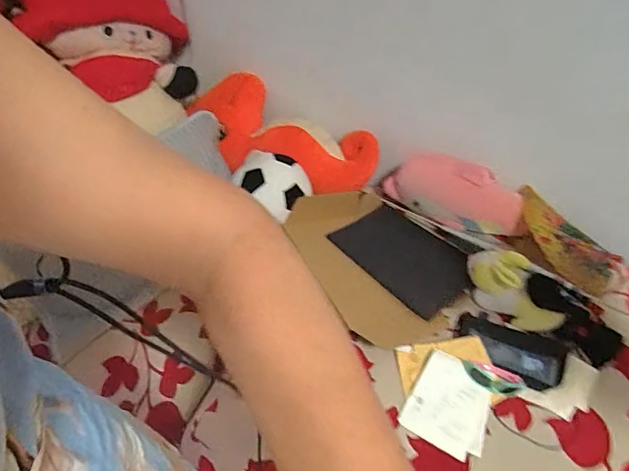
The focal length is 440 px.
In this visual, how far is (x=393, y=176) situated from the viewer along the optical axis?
4.011 ft

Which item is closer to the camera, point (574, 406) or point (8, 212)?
point (8, 212)

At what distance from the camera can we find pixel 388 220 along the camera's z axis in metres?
1.309

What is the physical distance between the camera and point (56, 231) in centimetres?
19.8

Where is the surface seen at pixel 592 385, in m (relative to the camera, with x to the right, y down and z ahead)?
(0.581, 0.312, 0.920)

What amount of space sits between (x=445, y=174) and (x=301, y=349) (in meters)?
1.027

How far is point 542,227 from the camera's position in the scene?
1.095 meters

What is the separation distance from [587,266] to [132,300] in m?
1.128

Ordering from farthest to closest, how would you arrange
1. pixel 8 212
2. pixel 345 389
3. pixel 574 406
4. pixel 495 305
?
pixel 495 305 → pixel 574 406 → pixel 345 389 → pixel 8 212

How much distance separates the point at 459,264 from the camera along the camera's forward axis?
116.8cm

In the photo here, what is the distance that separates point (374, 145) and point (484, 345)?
1.996ft

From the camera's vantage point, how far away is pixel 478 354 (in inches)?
37.94

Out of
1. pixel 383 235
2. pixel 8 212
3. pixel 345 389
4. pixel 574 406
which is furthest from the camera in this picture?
pixel 383 235

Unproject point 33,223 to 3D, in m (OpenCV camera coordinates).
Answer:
(-0.125, -0.005, 0.192)

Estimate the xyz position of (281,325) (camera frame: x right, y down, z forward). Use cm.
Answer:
(-1.7, 4.7, 22.7)

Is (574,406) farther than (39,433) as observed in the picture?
Yes

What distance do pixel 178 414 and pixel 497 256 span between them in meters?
0.808

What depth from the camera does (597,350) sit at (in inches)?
37.81

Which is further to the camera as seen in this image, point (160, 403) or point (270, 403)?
point (160, 403)

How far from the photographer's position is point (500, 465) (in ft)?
2.785

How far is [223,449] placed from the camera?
0.886 m

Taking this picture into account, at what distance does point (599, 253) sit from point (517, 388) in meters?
0.499
